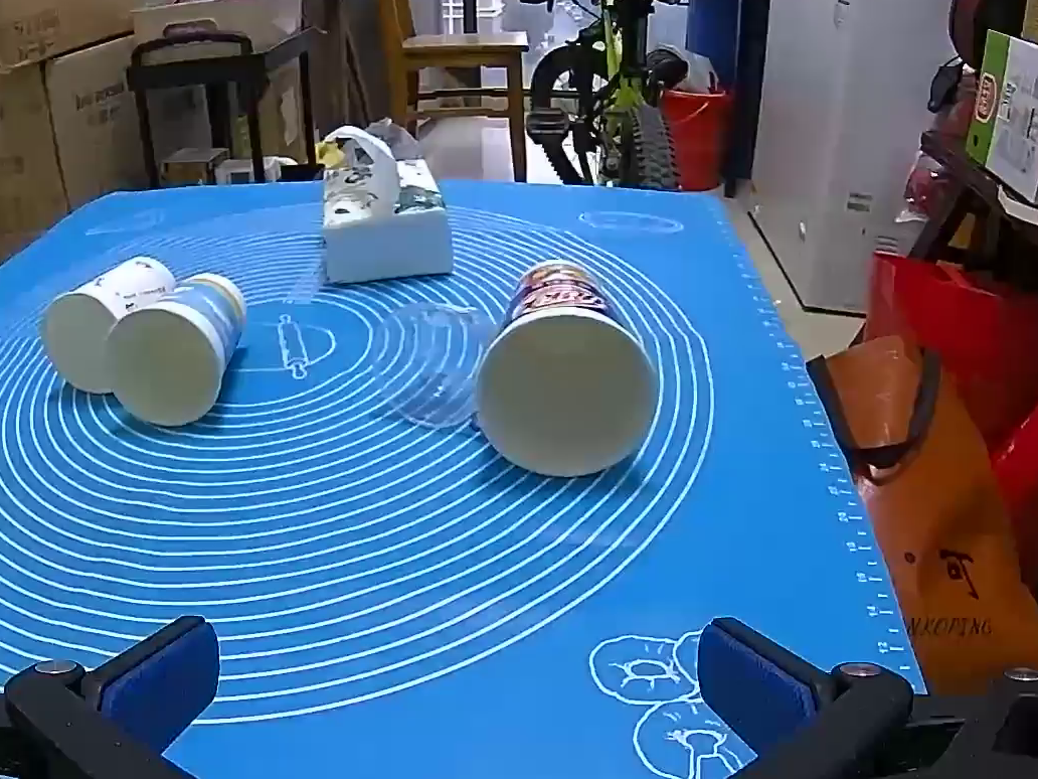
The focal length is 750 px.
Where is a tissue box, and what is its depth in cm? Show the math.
Location: (407, 242)
Opposite edges: (323, 227), (446, 215)
Span in the image = √((446 - 323)² + (227 - 215)²) = 124 px
Actual span ≈ 8.4 cm
Distance from the camera = focal length × actual span / span in the image = 750 × 8.4 / 124 = 50.8 cm
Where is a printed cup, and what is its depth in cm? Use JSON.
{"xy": [172, 350], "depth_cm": 35.9}
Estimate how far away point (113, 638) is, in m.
0.267
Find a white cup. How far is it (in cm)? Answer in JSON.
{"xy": [77, 323], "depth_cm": 38.1}
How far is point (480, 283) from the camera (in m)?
0.508
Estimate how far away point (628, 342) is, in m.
0.306
